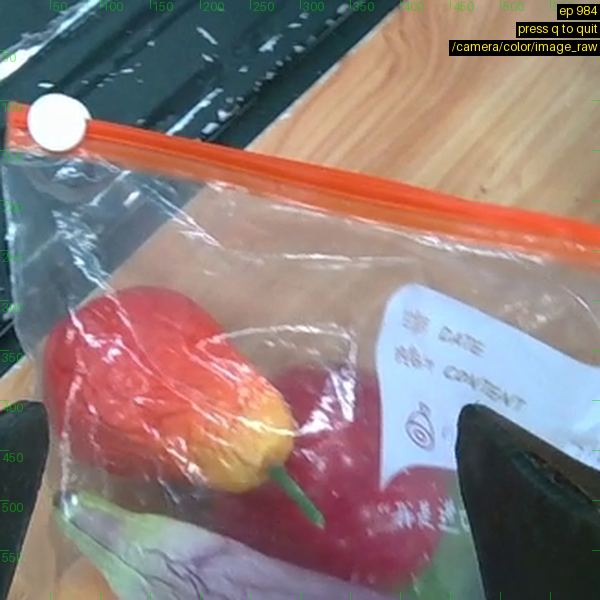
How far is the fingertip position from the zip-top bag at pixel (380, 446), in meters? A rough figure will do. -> 0.05 meters.
